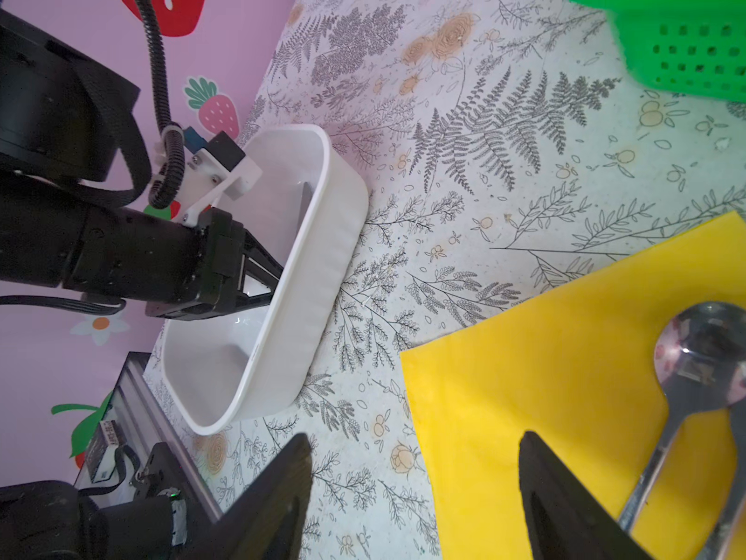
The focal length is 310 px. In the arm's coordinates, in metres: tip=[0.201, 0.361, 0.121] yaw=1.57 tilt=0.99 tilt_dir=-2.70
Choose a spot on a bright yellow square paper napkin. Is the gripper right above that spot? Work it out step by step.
Bright yellow square paper napkin: pixel (577, 349)
Spot straight below the gripper: (514, 431)
Offset right in the image ≈ 0.040 m
Offset up in the image ≈ 0.038 m
Image right, in the arm's axes = (cos(yaw), sin(yaw)) = (cos(1.57), sin(1.57)) = (0.001, 1.000)
Image up, in the arm's axes = (-sin(yaw), cos(yaw)) = (-1.000, 0.001)
Move = offset right · image right + offset up · image up = 0.040 · (0.001, 1.000) + 0.038 · (-1.000, 0.001) = (-0.038, 0.040) m
Target = tip + move = (0.201, 0.361) + (-0.038, 0.040) = (0.163, 0.401) m
Distance to move = √((-0.038)² + 0.040²) = 0.055 m
Lined up (within 0.02 m)? 0.055 ≥ 0.02, so no
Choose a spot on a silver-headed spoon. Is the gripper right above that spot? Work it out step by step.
Silver-headed spoon: pixel (714, 349)
Spot straight below the gripper: (514, 431)
Offset right in the image ≈ 0.091 m
Offset up in the image ≈ 0.031 m
Image right, in the arm's axes = (cos(yaw), sin(yaw)) = (cos(1.57), sin(1.57)) = (0.001, 1.000)
Image up, in the arm's axes = (-sin(yaw), cos(yaw)) = (-1.000, 0.001)
Move = offset right · image right + offset up · image up = 0.091 · (0.001, 1.000) + 0.031 · (-1.000, 0.001) = (-0.031, 0.091) m
Target = tip + move = (0.201, 0.361) + (-0.031, 0.091) = (0.170, 0.452) m
Distance to move = √((-0.031)² + 0.091²) = 0.096 m
Lined up (within 0.02 m)? 0.096 ≥ 0.02, so no
